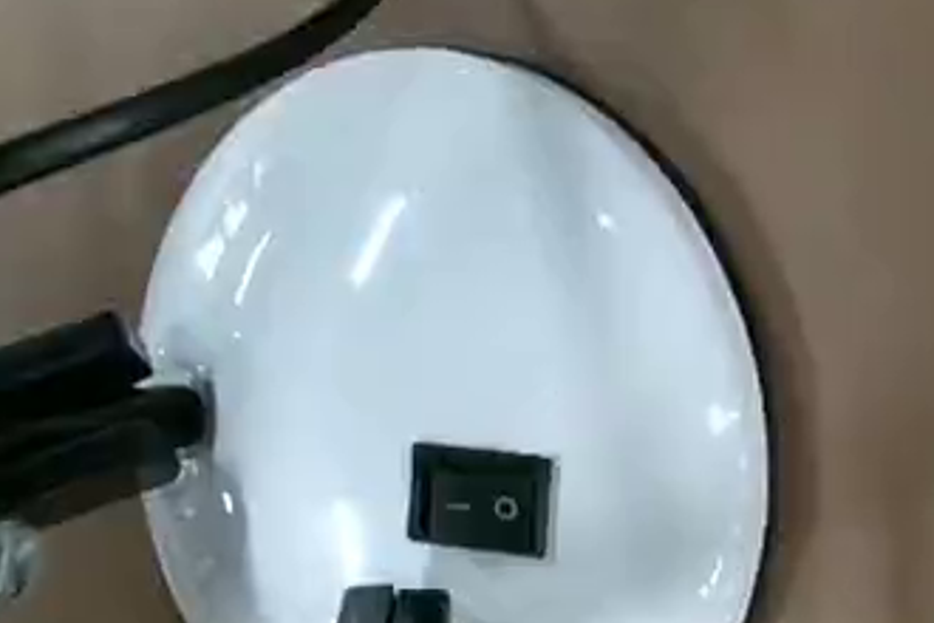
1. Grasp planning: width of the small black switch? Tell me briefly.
I'd estimate 1.8 cm.
